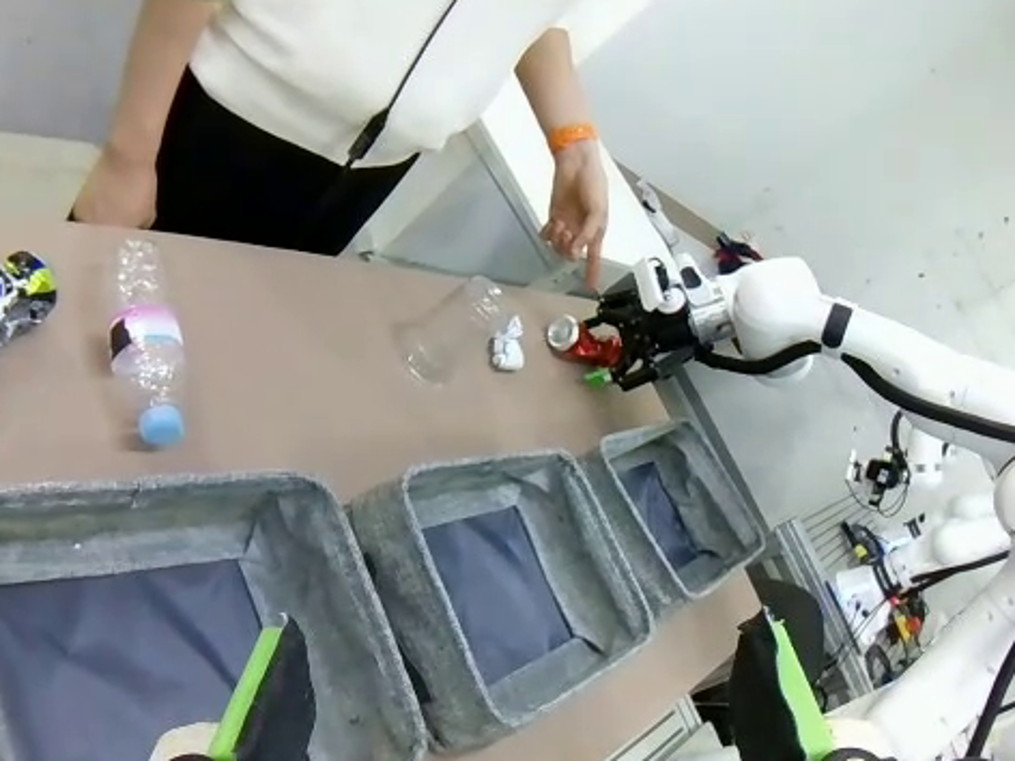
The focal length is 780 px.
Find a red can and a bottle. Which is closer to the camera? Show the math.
Red can: at (573, 342), depth ≈ 108.8 cm
Bottle: at (149, 342), depth ≈ 53.4 cm
Compare the depths: 53.4 < 108.8
Closer: bottle
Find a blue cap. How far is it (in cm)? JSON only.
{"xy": [162, 422], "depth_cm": 52.5}
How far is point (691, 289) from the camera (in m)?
1.012
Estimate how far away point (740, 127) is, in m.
2.989
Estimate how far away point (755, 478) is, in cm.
373.5
